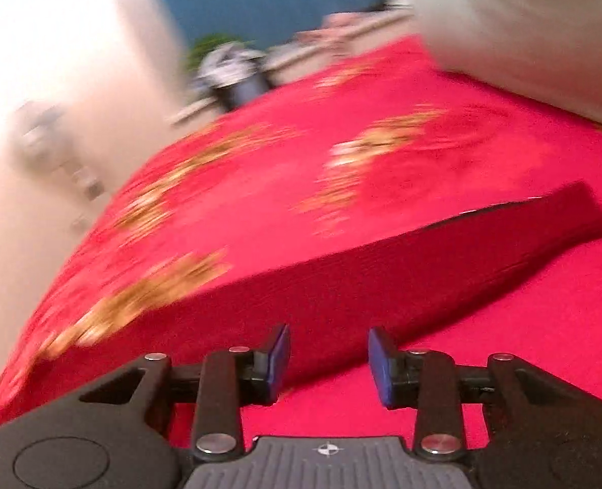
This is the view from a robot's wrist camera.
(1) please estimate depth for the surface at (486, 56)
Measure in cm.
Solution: Estimated at 47.8 centimeters.
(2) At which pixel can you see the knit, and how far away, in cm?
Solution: (410, 269), 30.8 centimeters
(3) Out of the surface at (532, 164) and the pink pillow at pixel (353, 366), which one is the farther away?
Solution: This photo doesn't show any pink pillow.
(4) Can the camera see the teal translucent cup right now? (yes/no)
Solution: No
